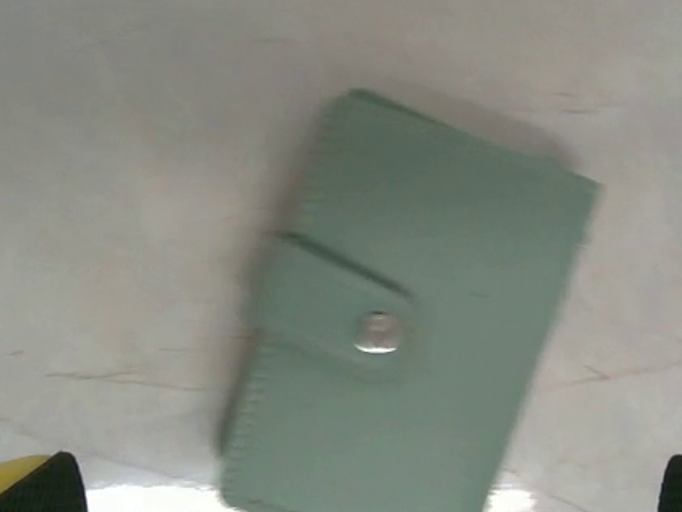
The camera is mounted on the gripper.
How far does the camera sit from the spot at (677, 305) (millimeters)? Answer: 192
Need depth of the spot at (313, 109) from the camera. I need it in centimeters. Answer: 16.3
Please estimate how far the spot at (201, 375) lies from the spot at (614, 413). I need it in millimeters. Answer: 125
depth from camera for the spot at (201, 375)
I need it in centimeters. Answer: 16.7
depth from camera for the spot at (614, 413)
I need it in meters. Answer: 0.193
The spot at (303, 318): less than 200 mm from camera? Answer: Yes
